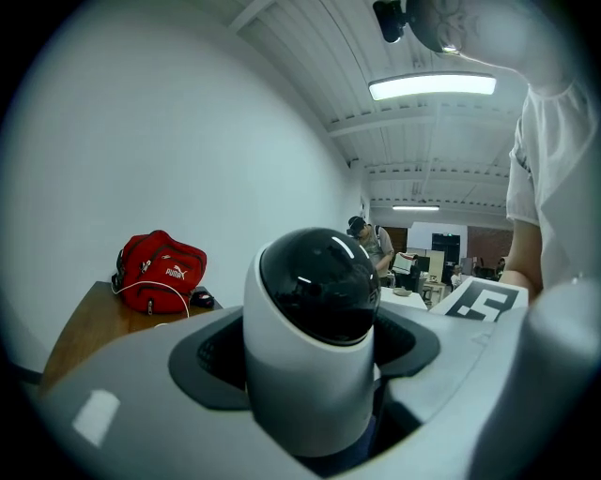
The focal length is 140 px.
What's the range from the camera to point (269, 177)?

106.5 centimeters

Where along the depth axis is point (414, 214), counting from the camera?

390.9 centimeters

Point (190, 172) is less than 100 centimeters from camera, true?

yes

What's the camera depth reading for point (177, 198)?

57.4 centimeters

How far does the camera sit from point (271, 110)?

96.6 centimeters

How far into the scene is point (209, 218), counting from the camera?

73.6 centimeters

